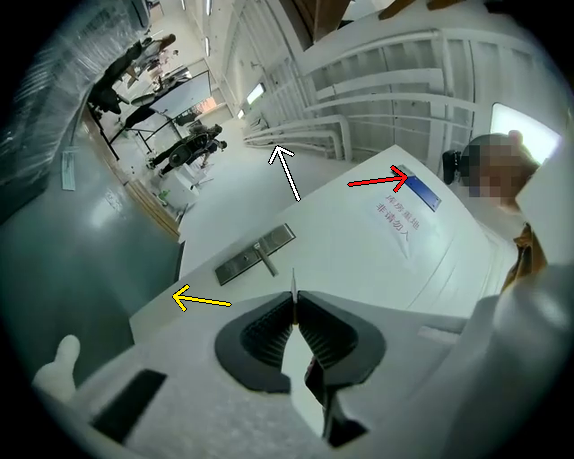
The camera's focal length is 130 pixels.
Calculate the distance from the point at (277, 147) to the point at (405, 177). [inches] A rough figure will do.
114
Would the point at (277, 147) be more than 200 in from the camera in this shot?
no
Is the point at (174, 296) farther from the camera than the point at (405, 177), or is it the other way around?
point at (405, 177)
